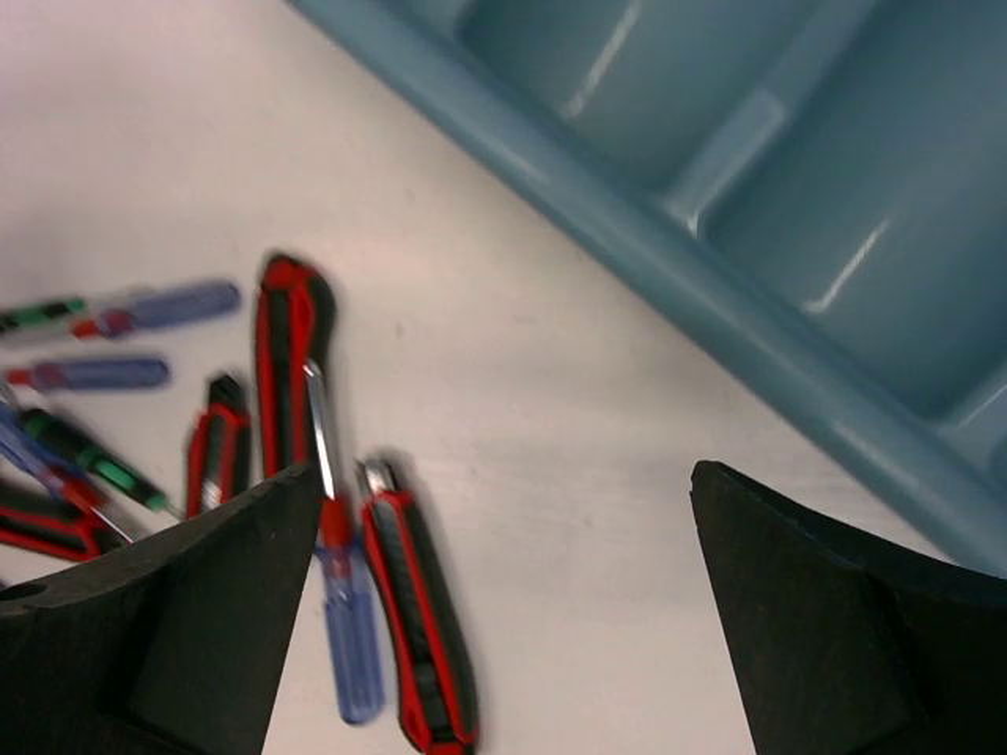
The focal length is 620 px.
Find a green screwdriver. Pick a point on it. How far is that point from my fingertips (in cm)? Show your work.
Where the fingertips would meet: pixel (502, 479), depth ~ 14.9 cm
Green screwdriver: pixel (68, 441), depth ~ 34.7 cm
Ahead = object depth - fingertip depth = 34.7 - 14.9 = 19.8 cm
Right of the fingertips ~ -24.9 cm
Down from the fingertips ~ 1.0 cm
Distance = sqrt(ahead**2 + right**2 + down**2) = sqrt(19.8**2 + (-24.9)**2 + 1.0**2) = 31.8 cm
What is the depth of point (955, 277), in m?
0.223
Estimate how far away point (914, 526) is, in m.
0.171
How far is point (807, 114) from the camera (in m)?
0.205
